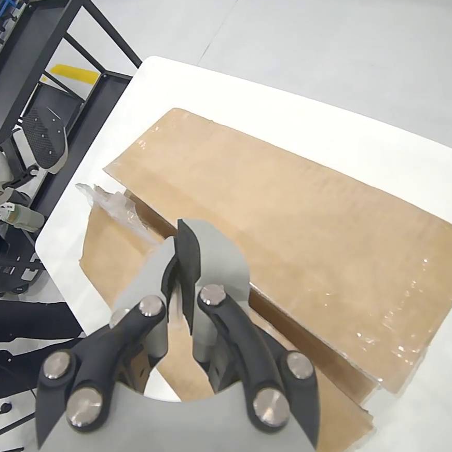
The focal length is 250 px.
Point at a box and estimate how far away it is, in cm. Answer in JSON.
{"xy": [355, 273], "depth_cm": 16.9}
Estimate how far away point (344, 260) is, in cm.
17.5
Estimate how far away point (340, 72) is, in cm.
92.3
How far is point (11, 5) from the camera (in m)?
2.449
